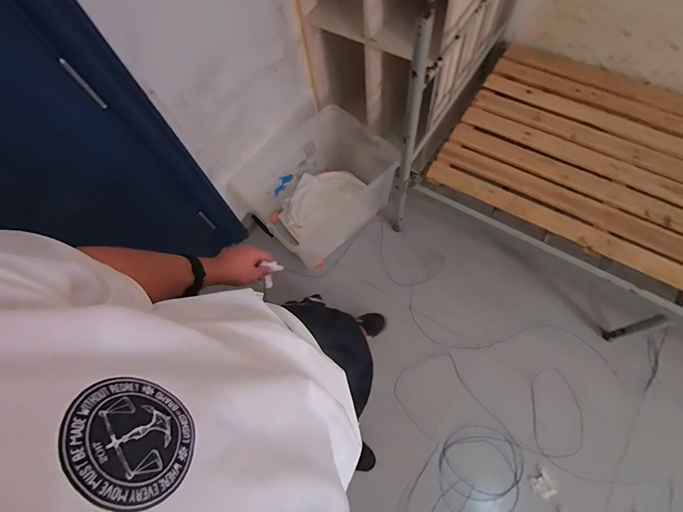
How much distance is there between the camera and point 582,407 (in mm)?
1384

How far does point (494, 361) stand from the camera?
4.975 feet

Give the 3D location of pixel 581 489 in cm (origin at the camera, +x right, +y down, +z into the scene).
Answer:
(89.5, 87.2, 131.2)

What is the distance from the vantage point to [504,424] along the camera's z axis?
4.643 ft

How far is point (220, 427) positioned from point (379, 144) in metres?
1.550

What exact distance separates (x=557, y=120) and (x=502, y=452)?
4.387 ft

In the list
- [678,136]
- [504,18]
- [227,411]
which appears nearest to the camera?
[227,411]

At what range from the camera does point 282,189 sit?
1.765 metres

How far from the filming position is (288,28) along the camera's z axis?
1424 millimetres

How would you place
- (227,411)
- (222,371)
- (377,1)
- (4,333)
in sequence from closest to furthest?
(4,333) < (227,411) < (222,371) < (377,1)

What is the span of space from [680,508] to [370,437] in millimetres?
1171

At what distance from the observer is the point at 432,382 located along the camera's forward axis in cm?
146.1

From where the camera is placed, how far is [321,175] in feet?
6.026

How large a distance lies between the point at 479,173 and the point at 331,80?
917 mm

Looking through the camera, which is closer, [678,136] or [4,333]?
[4,333]

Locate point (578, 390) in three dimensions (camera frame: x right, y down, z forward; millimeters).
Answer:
(951, 538, 1408)

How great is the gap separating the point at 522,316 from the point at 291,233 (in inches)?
44.56

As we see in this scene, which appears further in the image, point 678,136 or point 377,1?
point 678,136

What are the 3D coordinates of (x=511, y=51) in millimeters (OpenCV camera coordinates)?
(780, -939, 1608)

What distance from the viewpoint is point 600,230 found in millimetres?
1209

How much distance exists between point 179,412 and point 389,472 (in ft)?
4.721

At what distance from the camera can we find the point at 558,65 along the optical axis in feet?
5.205

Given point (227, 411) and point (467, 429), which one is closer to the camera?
point (227, 411)
